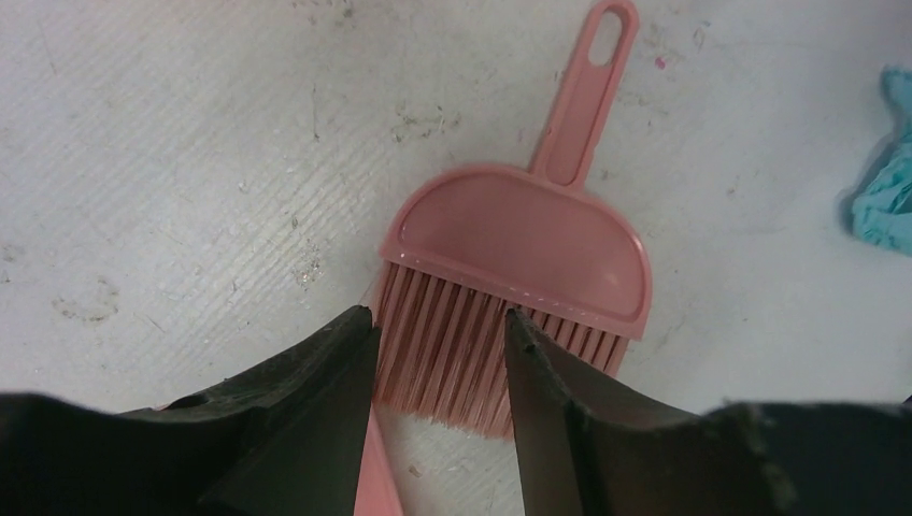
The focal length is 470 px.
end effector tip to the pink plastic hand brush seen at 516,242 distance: 6.6 centimetres
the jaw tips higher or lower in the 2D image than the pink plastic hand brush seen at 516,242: lower
